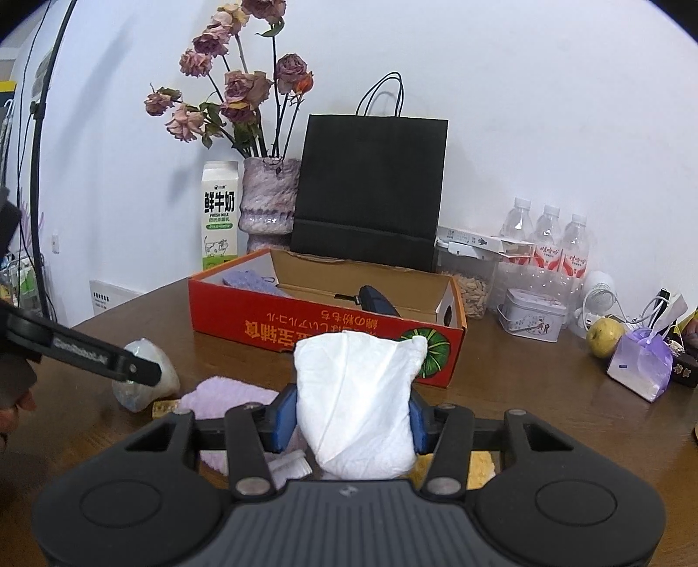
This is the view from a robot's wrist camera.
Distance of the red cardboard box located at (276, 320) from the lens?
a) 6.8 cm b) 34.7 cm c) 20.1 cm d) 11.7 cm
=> b)
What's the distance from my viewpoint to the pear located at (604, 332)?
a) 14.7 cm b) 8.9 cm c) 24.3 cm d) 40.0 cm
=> d)
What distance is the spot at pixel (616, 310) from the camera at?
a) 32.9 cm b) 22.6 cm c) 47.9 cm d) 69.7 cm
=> c)
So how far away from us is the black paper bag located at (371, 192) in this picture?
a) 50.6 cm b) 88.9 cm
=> a)
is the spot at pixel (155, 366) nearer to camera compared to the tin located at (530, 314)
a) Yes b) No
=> a)
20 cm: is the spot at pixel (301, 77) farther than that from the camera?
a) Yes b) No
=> a)
